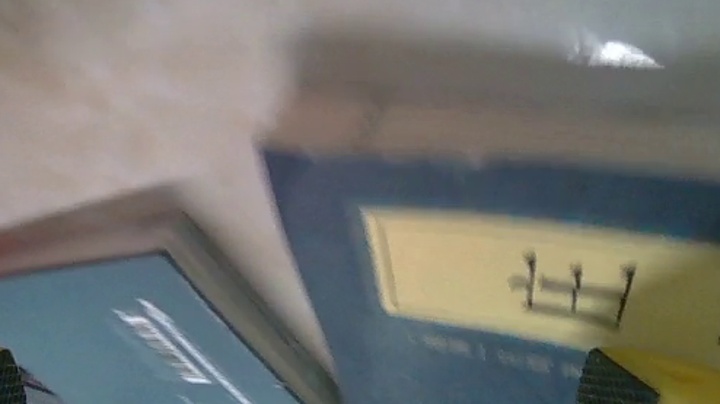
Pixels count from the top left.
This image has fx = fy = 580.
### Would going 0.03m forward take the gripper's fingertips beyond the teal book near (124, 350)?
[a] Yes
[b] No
b

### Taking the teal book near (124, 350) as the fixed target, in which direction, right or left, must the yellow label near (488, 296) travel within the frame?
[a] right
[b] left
b

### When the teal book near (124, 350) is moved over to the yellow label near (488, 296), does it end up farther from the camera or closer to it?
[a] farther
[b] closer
b

